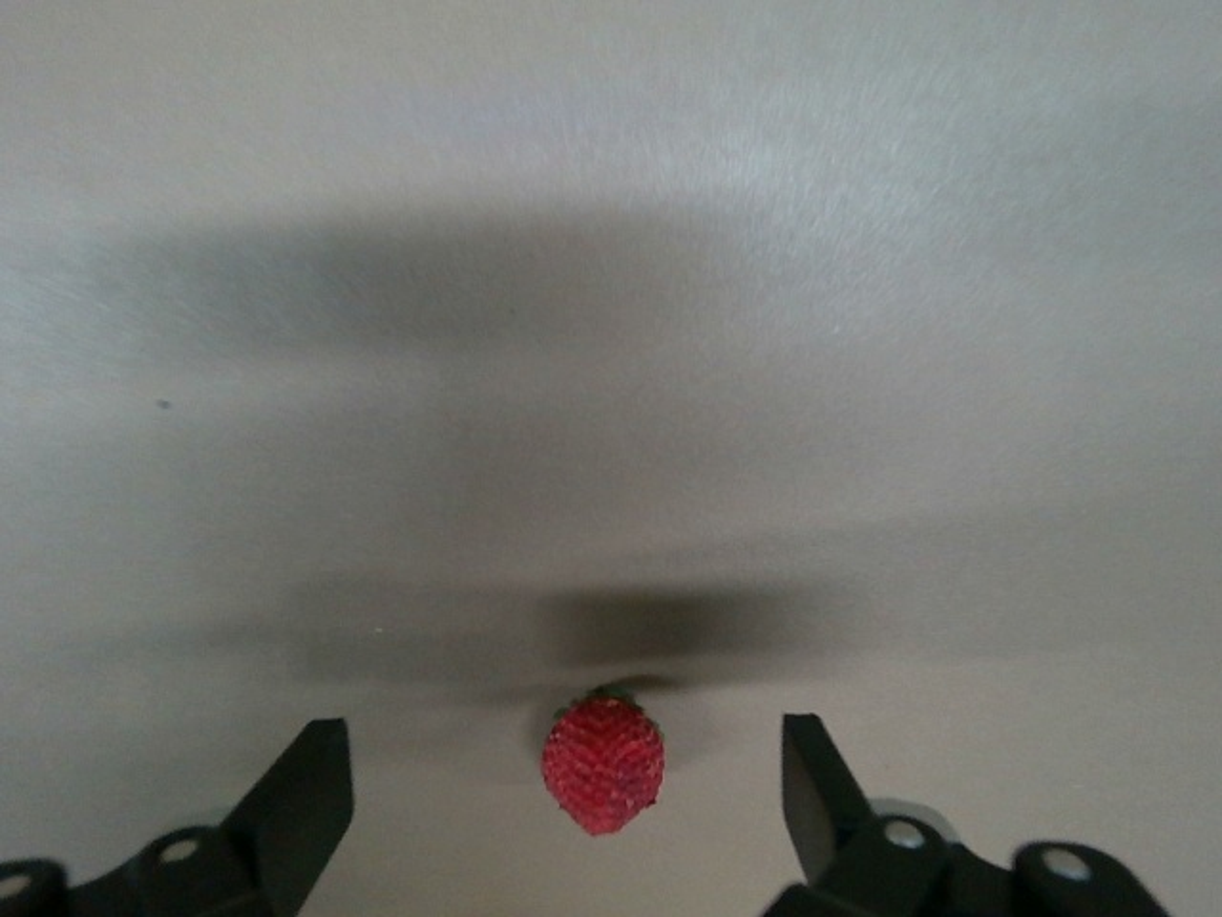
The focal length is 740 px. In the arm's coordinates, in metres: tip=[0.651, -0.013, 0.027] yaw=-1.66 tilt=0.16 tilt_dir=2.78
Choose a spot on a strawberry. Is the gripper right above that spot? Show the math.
Strawberry: pixel (604, 755)
Going straight down, the gripper lands at: (580, 645)
Gap right in the image ≈ 0.007 m
Gap up in the image ≈ -0.023 m
Image right, in the arm's axes = (cos(yaw), sin(yaw)) = (cos(-1.66), sin(-1.66)) = (-0.089, -0.996)
Image up, in the arm's axes = (-sin(yaw), cos(yaw)) = (0.996, -0.089)
Move = gap right × image right + gap up × image up = 0.007 × (-0.089, -0.996) + (-0.023) × (0.996, -0.089) = (-0.024, -0.005) m
New position = tip + move = (0.651, -0.013) + (-0.024, -0.005) = (0.627, -0.018) m
Distance to move = √((-0.024)² + (-0.005)²) = 0.025 m
Lined up (within 0.02 m)? 0.025 ≥ 0.02, so no
